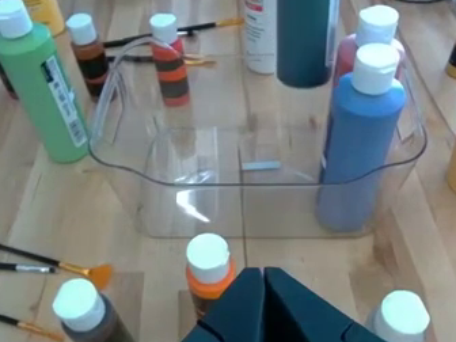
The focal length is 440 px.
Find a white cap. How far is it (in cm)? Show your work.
Location: (78, 304)
Endpoints: (61, 286), (98, 323)
Span in the image = √((98 - 61)² + (323 - 286)²) = 52 px
Physical span ≈ 3.2 cm
Depth = focal length × physical span / span in the image = 440 × 3.2 / 52 = 27.1 cm
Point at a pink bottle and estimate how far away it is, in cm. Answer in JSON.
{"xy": [376, 16], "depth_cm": 30.5}
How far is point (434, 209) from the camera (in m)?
0.41
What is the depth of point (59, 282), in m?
0.39
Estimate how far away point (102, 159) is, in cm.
34.9
